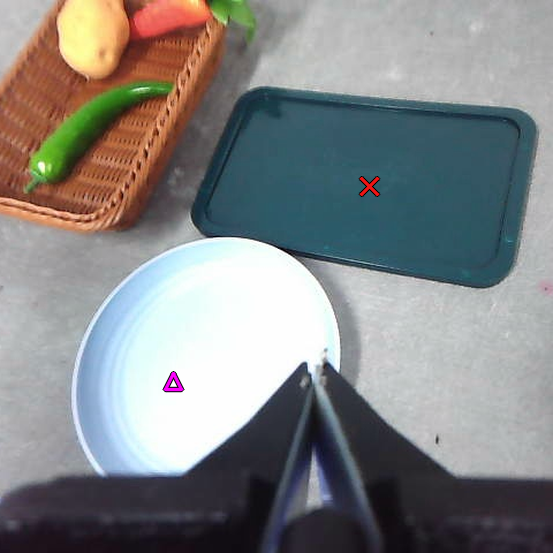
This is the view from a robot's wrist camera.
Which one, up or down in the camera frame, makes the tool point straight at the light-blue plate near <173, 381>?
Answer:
Down.
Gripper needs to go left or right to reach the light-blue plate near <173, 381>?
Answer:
Left.
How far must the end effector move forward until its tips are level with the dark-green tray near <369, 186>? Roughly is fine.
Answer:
Approximately 312 millimeters.
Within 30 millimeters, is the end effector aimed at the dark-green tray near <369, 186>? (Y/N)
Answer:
N.
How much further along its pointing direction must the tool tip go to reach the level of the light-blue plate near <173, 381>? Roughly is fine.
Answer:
Approximately 223 millimeters.
